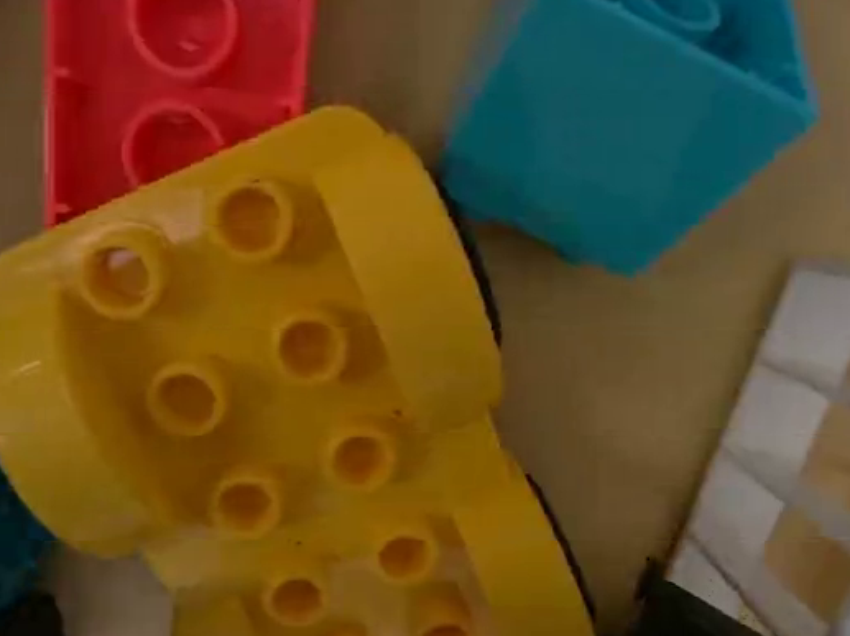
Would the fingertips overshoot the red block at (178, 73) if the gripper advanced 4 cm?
Yes
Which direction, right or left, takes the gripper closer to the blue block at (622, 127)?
right
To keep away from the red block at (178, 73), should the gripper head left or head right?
right
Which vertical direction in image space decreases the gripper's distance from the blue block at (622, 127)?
up
